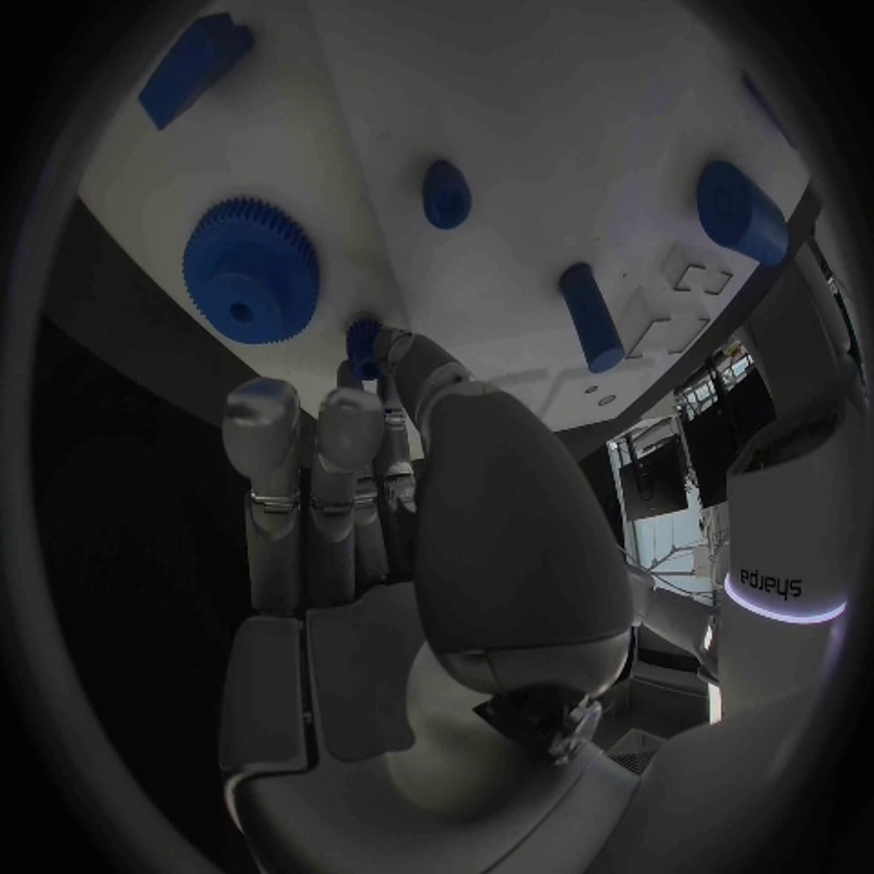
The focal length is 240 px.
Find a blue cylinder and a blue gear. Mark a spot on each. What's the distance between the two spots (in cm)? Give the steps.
Blue cylinder: at (601, 346), depth ≈ 7.8 cm
Blue gear: at (246, 264), depth ≈ 6.4 cm
Difference in the image plane ≈ 13.3 cm
Depth difference = 7.8 - 6.4 = 1.4 cm
Straight-line distance = √(difference in the image plane² + depth difference²) = √(13.3² + 1.4²) = 13.4 cm
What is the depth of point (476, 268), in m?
0.089
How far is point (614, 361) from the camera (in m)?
0.083
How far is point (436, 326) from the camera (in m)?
0.116
